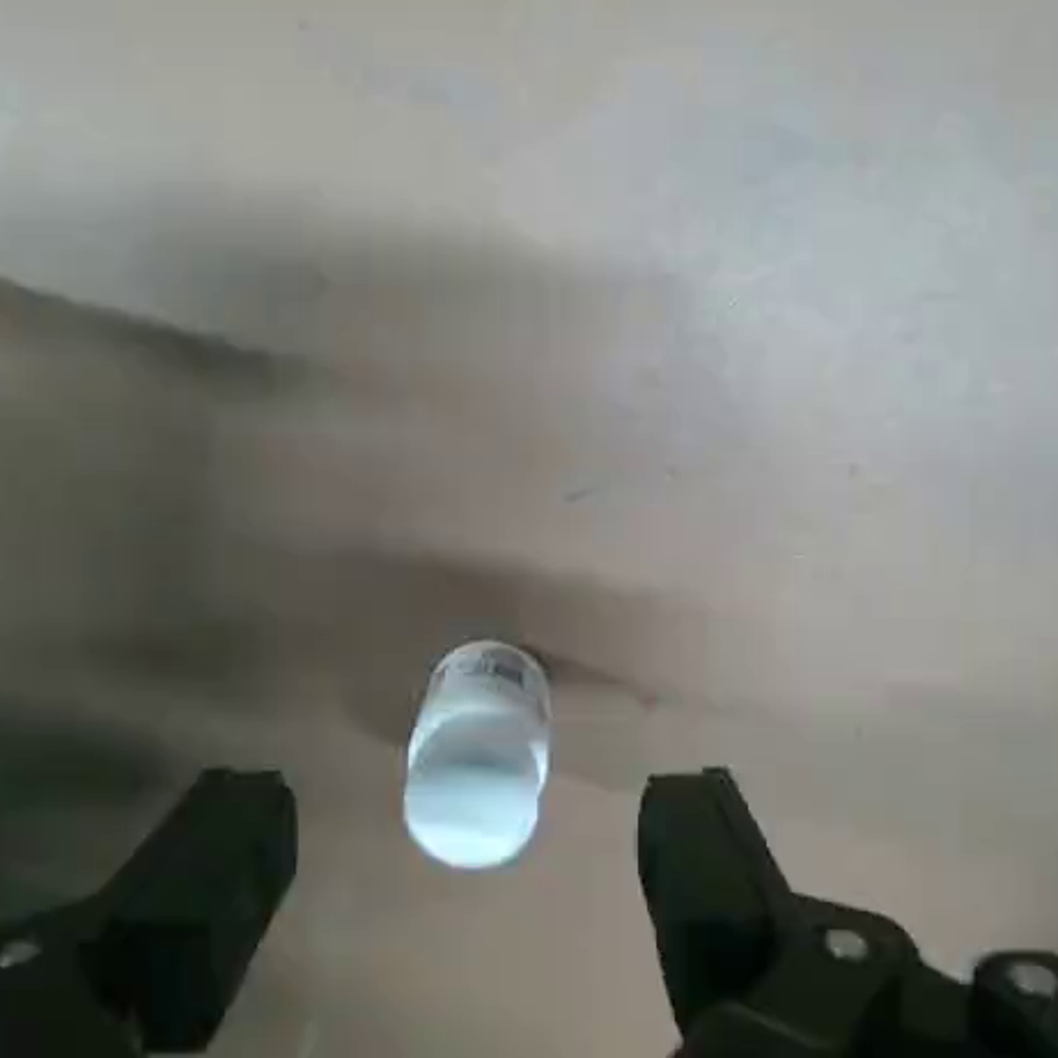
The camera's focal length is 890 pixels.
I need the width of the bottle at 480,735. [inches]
Around 1.2 inches, I'd say.
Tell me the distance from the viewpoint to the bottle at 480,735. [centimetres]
Estimated at 19.3 centimetres.
